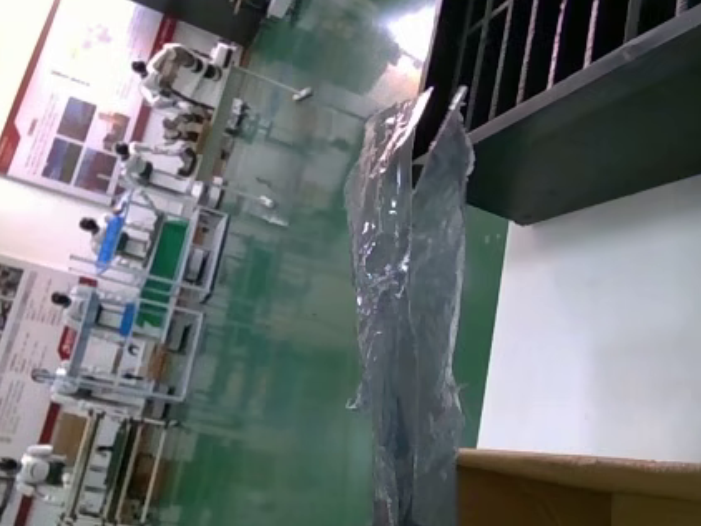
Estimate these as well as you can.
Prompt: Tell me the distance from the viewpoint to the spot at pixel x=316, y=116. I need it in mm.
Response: 4803 mm.

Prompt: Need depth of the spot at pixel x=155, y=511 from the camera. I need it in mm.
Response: 5773 mm.

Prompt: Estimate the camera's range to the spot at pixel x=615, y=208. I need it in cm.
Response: 56.8 cm.

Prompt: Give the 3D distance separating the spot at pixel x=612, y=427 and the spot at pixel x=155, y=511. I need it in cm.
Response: 600.1 cm.

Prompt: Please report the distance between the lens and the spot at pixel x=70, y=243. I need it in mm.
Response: 6697 mm.

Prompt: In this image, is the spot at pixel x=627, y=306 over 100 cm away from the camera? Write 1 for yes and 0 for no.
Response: 0

